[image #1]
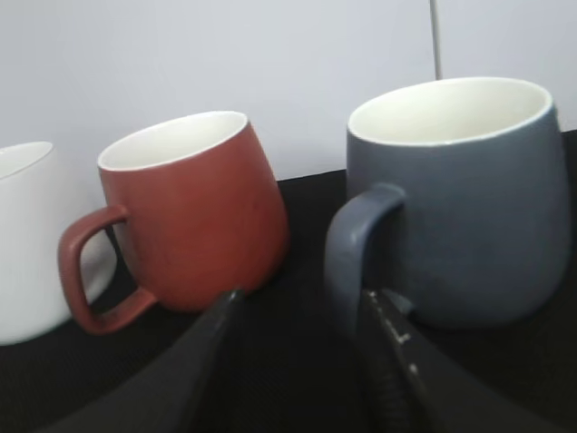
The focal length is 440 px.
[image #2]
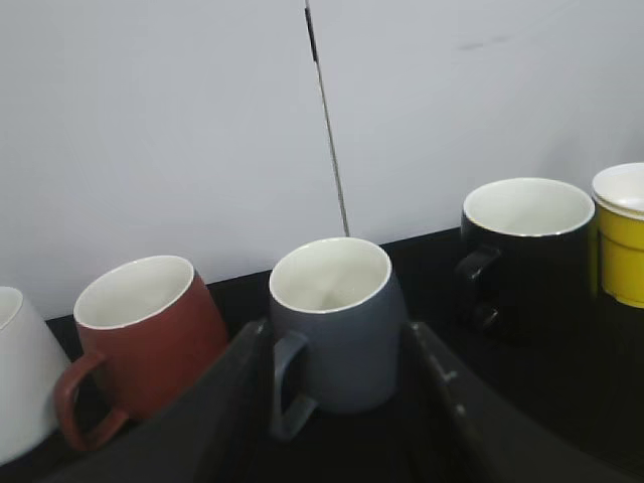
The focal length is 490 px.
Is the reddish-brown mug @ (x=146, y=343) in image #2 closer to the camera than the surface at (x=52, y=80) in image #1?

yes

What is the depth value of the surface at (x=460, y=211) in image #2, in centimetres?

49.1

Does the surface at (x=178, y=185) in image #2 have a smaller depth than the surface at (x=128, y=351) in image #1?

no

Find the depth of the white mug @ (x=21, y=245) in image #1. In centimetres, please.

23.5

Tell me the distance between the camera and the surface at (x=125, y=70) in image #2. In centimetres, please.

39.2

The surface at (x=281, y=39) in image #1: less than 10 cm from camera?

no

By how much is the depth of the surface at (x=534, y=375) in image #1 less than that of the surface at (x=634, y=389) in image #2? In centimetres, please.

13.3

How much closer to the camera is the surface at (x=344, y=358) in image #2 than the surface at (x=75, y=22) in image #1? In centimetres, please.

5.7

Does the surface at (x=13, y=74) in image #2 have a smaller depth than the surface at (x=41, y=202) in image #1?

no

